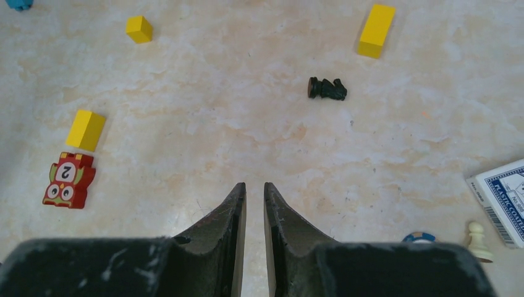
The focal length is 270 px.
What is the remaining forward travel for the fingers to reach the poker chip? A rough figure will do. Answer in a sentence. Along the tool axis, the poker chip sits beyond the tool tip by 18 mm.
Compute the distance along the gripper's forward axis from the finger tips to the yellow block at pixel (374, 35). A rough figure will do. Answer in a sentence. In the gripper's forward direction, the gap from the tips to the yellow block at pixel (374, 35) measures 199 mm.
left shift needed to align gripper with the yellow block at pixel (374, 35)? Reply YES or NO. NO
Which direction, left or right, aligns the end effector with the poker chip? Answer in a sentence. Measured against the claw, the poker chip lies right.
